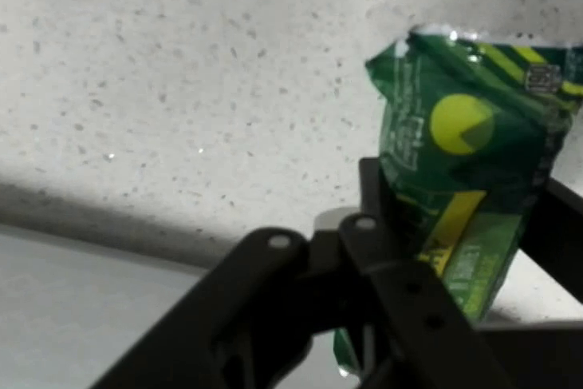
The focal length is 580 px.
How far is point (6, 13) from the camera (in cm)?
17.3
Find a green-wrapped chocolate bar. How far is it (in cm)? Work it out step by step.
Position in the image: (486, 94)
Edge pixels: (384, 116), (540, 189)
Apparent span = sqrt((540 - 384)^2 + (189 - 116)^2) = 172 px
Real span: about 4.1 cm
Depth = focal length * real span / apparent span = 580 * 4.1 / 172 = 13.8 cm
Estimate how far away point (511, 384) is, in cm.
7.5
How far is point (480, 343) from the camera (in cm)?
8.3
